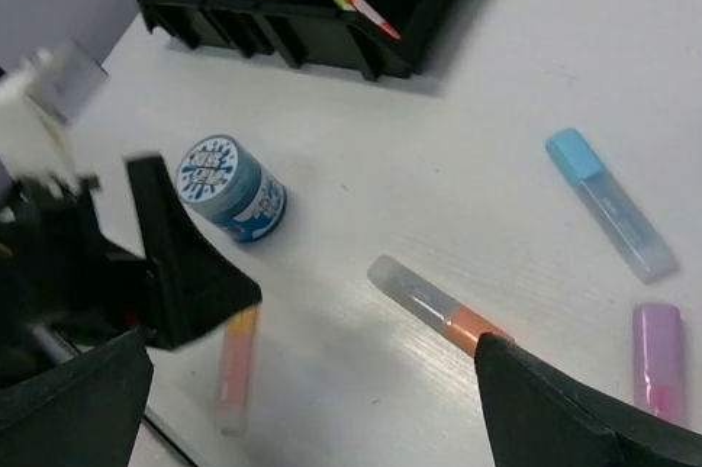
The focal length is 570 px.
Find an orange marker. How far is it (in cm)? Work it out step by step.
Position in the image: (415, 293)
Opposite edges: (425, 324), (446, 294)
Apparent size = sqrt((446 - 425)^2 + (324 - 294)^2) = 37 px
Real size ≈ 2.5 cm
Distance = focal length * real size / apparent size = 570 * 2.5 / 37 = 38.5 cm
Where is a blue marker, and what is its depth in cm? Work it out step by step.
Position in the image: (634, 238)
Opposite edges: (557, 134), (663, 275)
Apparent size = sqrt((663 - 557)^2 + (275 - 134)^2) = 176 px
Real size ≈ 11.5 cm
Distance = focal length * real size / apparent size = 570 * 11.5 / 176 = 37.2 cm
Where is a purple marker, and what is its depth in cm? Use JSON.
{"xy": [657, 321], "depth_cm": 31.1}
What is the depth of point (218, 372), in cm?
45.3
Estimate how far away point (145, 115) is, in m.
0.63
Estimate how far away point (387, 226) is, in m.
0.43
